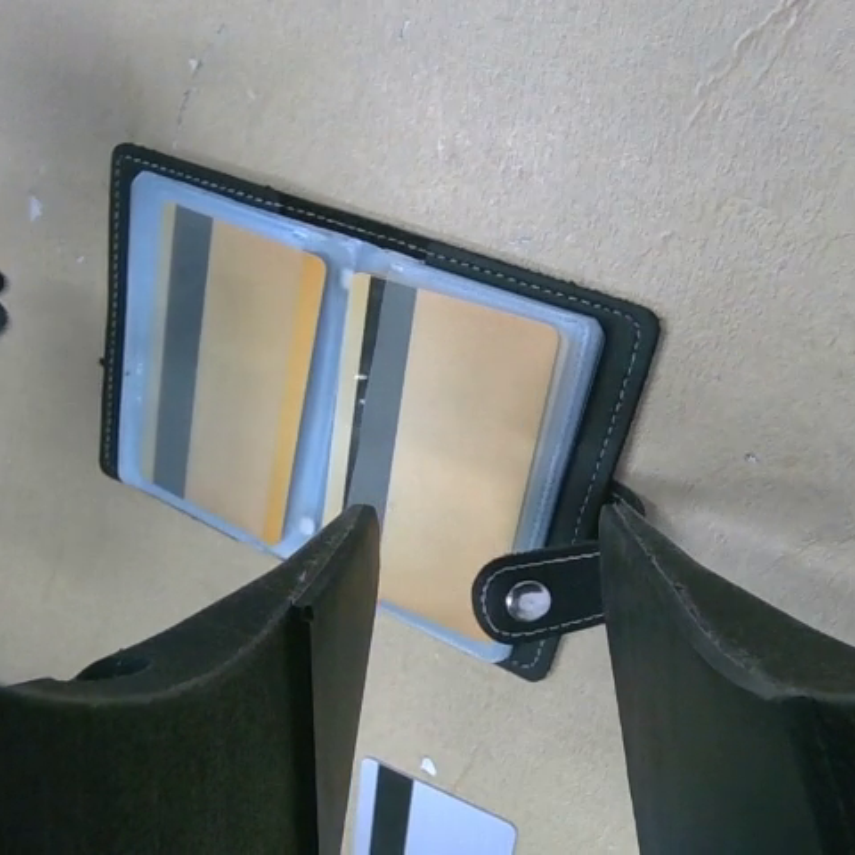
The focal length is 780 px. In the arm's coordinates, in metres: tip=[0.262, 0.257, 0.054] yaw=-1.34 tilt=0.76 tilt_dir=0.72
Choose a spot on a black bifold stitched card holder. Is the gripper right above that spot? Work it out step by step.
Black bifold stitched card holder: pixel (346, 366)
Spot straight below the gripper: (562, 464)
Error right in the image ≈ -0.060 m
Error up in the image ≈ 0.020 m
Image right, in the arm's axes = (cos(yaw), sin(yaw)) = (cos(-1.34), sin(-1.34)) = (0.229, -0.973)
Image up, in the arm's axes = (-sin(yaw), cos(yaw)) = (0.973, 0.229)
Move = error right · image right + error up · image up = -0.060 · (0.229, -0.973) + 0.020 · (0.973, 0.229) = (0.006, 0.063) m
Target = tip + move = (0.262, 0.257) + (0.006, 0.063) = (0.268, 0.320) m
Distance to move = √(0.006² + 0.063²) = 0.063 m
Lined up (within 0.02 m)? 0.063 ≥ 0.02, so no
